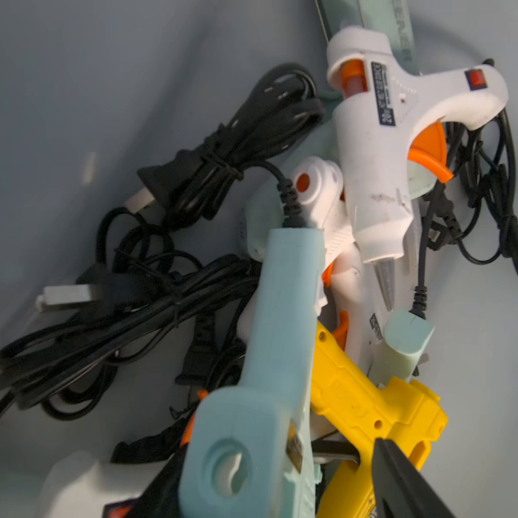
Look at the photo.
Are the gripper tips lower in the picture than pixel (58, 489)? no
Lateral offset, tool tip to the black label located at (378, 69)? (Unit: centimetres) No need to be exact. right: 4cm
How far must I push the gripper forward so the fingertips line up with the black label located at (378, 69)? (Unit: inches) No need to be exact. about 4in
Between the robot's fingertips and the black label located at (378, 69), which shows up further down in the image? the robot's fingertips
